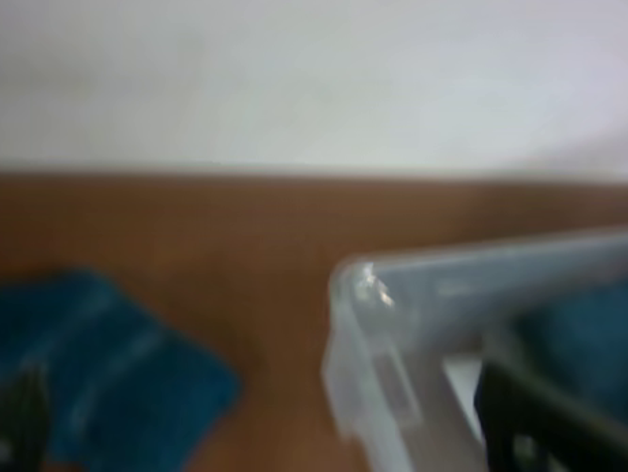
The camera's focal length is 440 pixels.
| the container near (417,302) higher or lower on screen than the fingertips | higher |
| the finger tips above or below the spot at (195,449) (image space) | above |
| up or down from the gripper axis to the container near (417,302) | down |
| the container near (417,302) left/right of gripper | right |
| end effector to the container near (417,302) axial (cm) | 23 |
